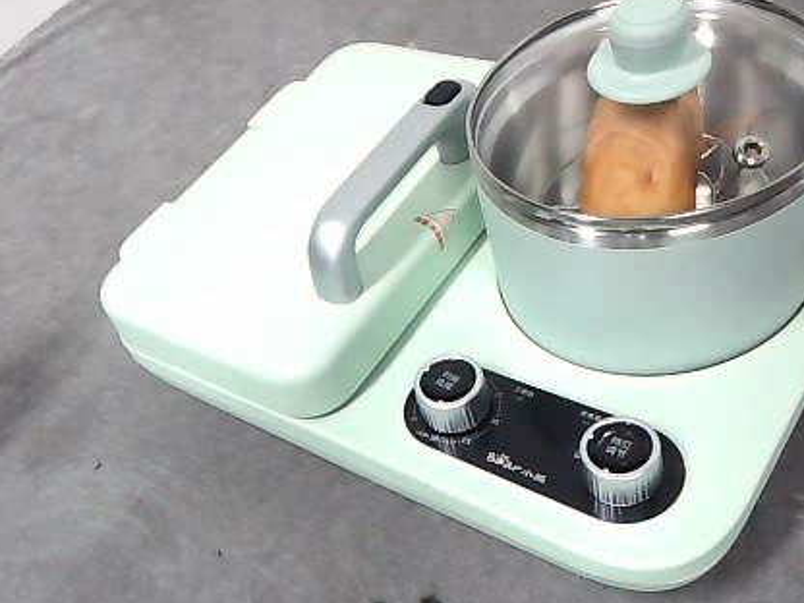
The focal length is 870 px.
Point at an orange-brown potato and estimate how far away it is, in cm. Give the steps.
Location: (642, 149)
Endpoints: (584, 153), (698, 153)
Apparent size = 698 - 584 = 114 px
Real size ~ 4.8 cm
Distance from the camera = focal length * real size / apparent size = 870 * 4.8 / 114 = 36.6 cm
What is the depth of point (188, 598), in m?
0.452
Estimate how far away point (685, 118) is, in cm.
36.6
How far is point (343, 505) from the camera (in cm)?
46.4
